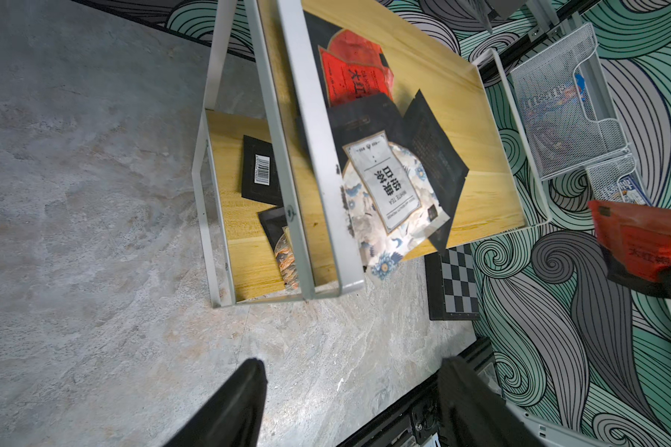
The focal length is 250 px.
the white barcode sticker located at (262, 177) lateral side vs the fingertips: left
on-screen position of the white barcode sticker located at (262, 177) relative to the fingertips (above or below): above
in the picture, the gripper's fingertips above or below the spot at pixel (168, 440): above
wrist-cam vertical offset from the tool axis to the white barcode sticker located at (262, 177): up: 0.5 centimeters
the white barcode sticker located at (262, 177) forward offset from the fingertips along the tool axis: 22.1 centimeters
